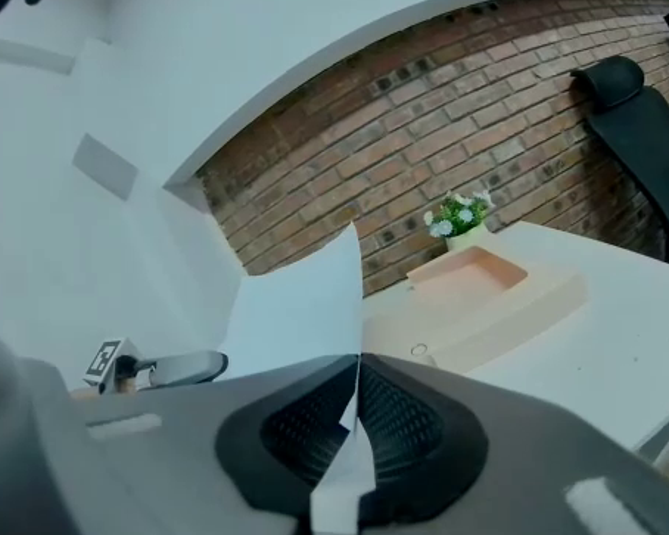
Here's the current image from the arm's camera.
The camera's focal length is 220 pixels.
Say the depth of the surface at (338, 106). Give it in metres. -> Estimated at 0.560 metres.
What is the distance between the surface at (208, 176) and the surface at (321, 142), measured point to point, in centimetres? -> ~44.2 centimetres
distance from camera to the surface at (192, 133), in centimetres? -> It's about 53.7 centimetres away.
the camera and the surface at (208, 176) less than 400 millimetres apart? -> No
